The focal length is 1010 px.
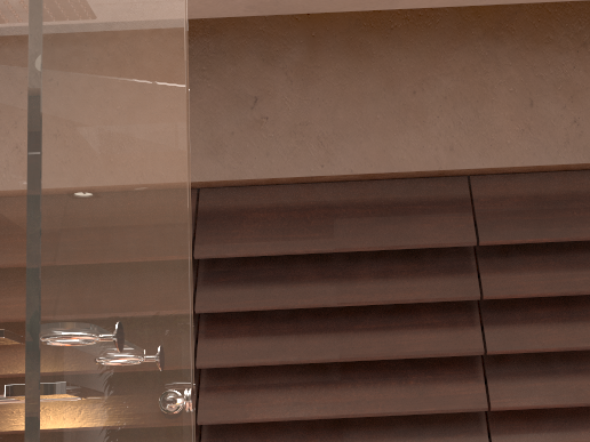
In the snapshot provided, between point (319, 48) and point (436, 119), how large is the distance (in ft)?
1.64

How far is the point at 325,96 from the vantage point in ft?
12.1

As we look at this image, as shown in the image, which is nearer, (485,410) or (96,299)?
(96,299)

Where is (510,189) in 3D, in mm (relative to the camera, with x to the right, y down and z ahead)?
(773, -115, 3611)

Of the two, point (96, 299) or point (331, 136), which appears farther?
point (331, 136)

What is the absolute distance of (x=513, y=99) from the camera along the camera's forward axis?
3644 millimetres

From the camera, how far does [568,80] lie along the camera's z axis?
365cm

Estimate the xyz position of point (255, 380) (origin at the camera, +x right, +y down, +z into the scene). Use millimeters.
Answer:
(-135, 550, 3470)

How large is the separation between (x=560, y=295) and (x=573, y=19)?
40.9 inches

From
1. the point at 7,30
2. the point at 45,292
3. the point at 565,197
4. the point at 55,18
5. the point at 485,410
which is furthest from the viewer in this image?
the point at 565,197

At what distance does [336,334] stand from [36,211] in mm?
2474

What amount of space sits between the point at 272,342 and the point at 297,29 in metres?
1.16

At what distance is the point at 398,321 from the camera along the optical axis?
137 inches

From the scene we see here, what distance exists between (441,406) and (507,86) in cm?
118

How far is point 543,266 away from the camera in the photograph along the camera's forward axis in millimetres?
3471

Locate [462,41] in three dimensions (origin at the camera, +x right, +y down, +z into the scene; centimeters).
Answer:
(61, -65, 371)

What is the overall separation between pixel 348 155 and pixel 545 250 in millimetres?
778

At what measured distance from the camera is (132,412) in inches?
54.6

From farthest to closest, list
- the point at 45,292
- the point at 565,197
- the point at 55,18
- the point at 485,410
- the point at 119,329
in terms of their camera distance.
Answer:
the point at 565,197
the point at 485,410
the point at 119,329
the point at 55,18
the point at 45,292

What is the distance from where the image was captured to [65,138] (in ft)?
3.80

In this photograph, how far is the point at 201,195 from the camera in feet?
12.2

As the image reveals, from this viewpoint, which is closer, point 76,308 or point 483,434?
point 76,308

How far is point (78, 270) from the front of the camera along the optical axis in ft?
3.85
